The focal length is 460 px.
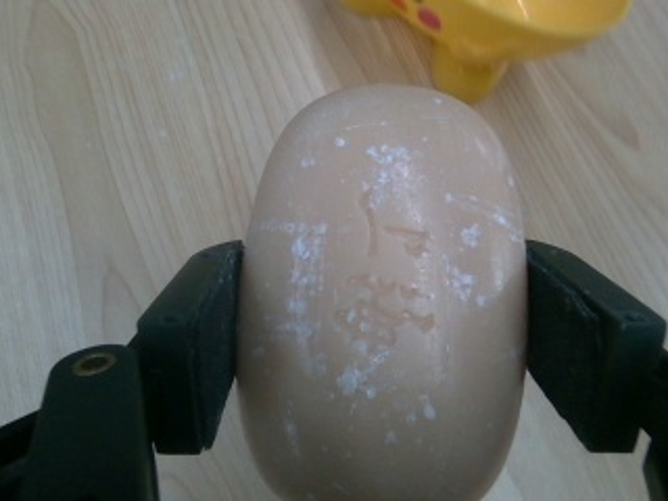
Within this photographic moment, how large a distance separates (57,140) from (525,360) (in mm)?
189

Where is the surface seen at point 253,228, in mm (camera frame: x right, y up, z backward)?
(-14, 4, -81)

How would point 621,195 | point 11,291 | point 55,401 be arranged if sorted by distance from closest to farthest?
point 55,401
point 11,291
point 621,195

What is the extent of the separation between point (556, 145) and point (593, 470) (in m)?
0.129

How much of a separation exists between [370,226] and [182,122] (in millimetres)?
143

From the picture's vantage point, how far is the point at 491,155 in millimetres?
79

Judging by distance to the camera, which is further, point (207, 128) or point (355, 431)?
point (207, 128)

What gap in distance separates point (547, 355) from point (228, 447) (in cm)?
11.9

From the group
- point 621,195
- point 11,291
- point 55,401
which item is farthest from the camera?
point 621,195

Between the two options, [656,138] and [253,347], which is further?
[656,138]

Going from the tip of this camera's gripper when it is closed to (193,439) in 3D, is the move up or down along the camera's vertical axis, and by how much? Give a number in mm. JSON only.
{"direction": "down", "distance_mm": 22}

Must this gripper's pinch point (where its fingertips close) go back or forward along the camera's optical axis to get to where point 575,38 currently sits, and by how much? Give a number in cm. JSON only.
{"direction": "forward", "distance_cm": 2.9}

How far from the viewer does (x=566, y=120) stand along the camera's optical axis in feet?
0.647

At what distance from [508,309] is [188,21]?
0.632ft

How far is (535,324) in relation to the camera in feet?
0.270

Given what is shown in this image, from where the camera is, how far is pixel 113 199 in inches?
7.00

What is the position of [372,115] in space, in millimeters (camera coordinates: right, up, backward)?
(7, 23, -79)

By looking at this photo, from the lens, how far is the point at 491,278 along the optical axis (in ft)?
0.233

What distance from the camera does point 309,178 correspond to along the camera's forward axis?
7.6 centimetres

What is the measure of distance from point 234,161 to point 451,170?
126mm

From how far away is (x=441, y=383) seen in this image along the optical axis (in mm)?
66

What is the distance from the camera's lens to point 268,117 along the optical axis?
0.190 m

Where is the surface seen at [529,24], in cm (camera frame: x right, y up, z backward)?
(6.1, 7.1, -14.0)

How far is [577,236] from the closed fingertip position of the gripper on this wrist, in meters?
0.114

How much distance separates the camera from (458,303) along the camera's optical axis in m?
0.069

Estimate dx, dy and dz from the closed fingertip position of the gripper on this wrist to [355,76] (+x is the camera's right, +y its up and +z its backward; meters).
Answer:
(-0.001, 0.082, -0.085)

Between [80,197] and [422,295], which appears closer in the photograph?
[422,295]
